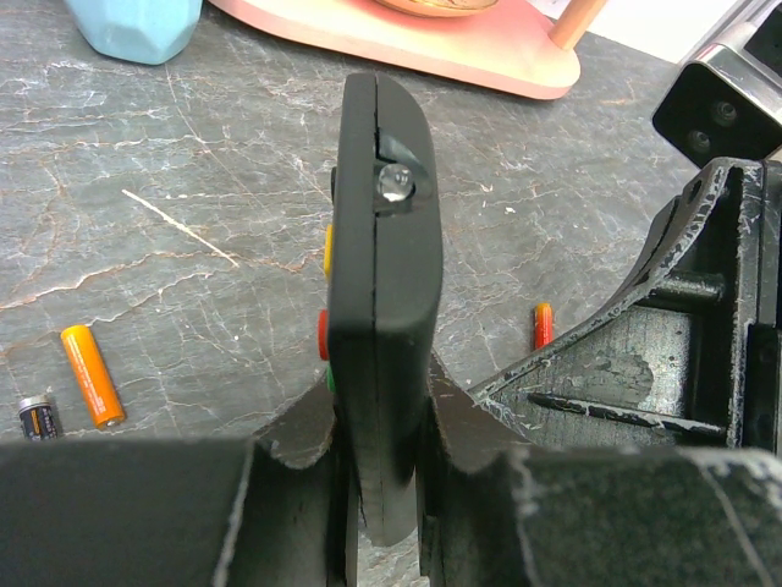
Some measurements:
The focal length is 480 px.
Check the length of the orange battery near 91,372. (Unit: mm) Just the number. 43
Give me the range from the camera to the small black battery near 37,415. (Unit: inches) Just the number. 6.7
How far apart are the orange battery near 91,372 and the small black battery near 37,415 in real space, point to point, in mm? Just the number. 22
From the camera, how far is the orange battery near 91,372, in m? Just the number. 0.185
